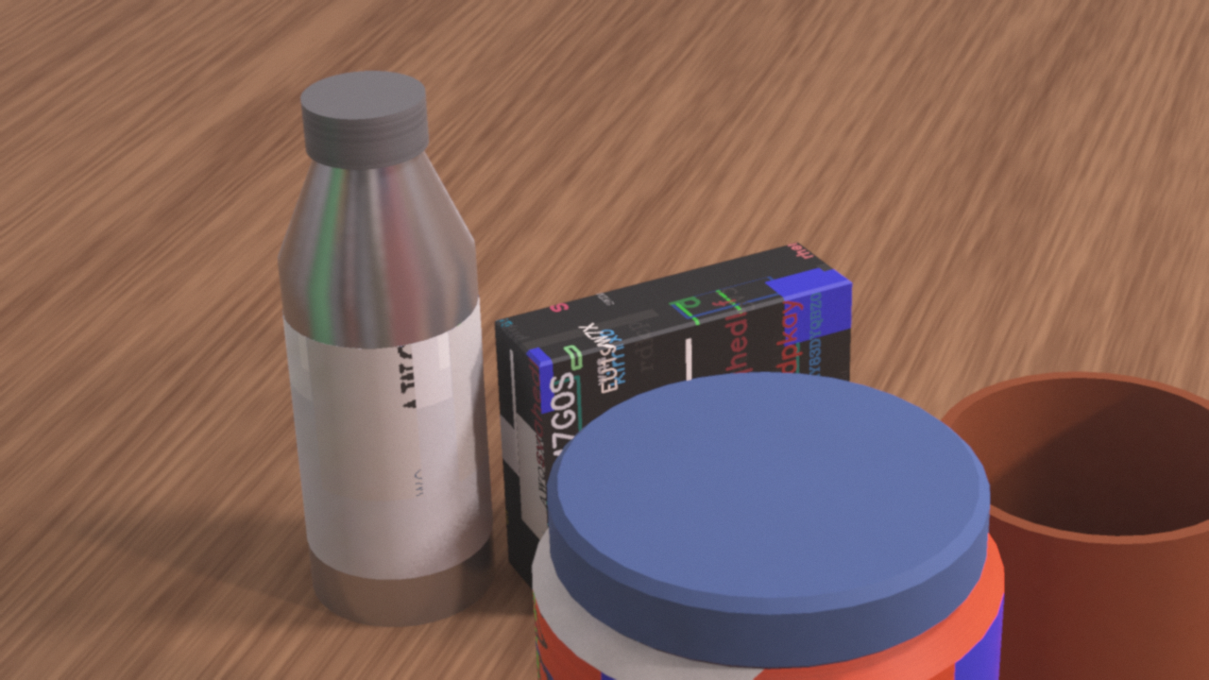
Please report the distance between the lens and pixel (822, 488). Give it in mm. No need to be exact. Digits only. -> 418
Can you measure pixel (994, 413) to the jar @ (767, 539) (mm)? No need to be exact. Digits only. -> 155
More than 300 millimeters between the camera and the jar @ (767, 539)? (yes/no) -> yes
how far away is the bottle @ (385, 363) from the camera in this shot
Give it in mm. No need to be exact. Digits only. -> 561
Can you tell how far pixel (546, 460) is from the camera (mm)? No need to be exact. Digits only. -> 578
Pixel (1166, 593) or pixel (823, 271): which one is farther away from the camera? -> pixel (823, 271)
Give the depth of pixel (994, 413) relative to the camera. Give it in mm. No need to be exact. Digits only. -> 544
